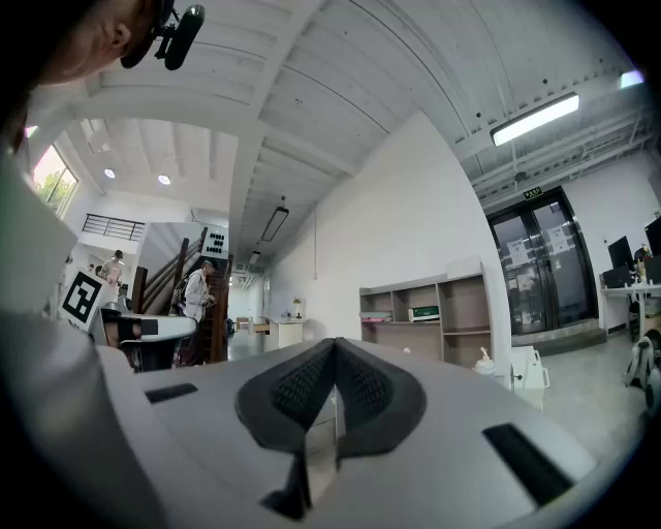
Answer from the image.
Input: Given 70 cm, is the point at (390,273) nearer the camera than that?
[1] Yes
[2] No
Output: [2] No
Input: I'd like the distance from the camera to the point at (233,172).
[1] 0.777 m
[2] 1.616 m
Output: [2] 1.616 m
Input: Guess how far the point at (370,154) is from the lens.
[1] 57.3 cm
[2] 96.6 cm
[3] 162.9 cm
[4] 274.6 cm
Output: [3] 162.9 cm
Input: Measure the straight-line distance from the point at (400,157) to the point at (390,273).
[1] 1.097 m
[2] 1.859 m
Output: [1] 1.097 m
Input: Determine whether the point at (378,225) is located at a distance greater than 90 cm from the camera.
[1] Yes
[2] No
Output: [1] Yes
